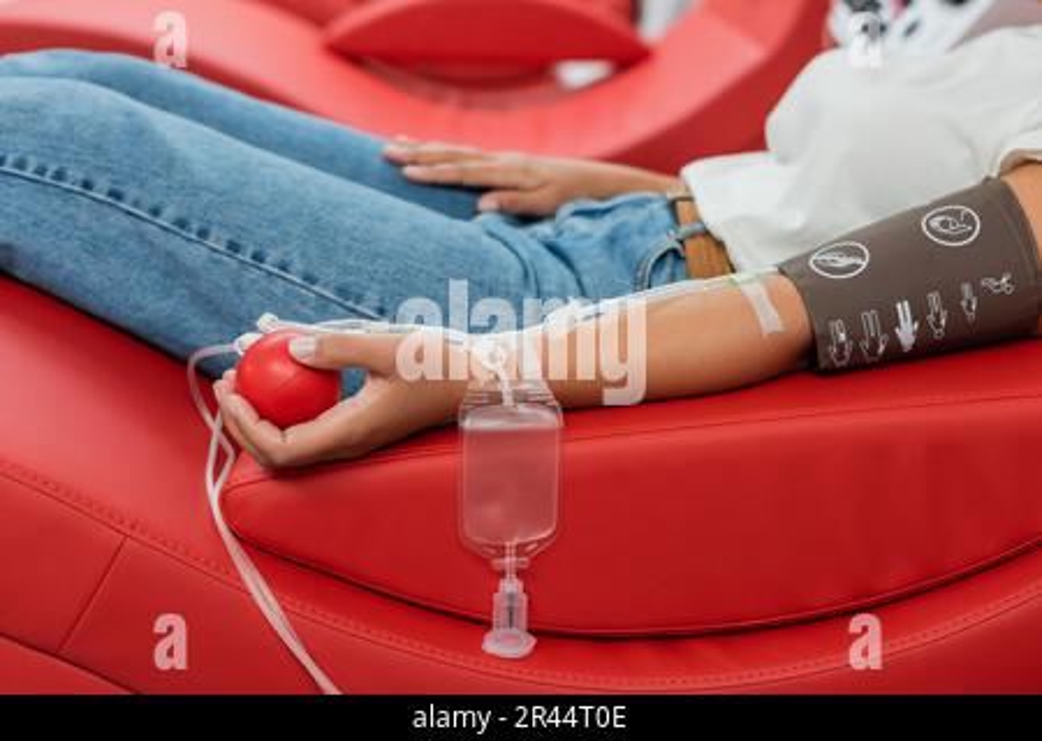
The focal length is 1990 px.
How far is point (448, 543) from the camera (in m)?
1.23
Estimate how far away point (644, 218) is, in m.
1.42
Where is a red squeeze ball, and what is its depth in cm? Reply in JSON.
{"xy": [283, 383], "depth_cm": 119.3}
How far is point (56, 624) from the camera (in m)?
1.20
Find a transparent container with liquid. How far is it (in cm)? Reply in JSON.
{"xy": [510, 494], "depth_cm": 122.2}
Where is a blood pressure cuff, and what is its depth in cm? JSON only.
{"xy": [922, 281], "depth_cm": 123.2}
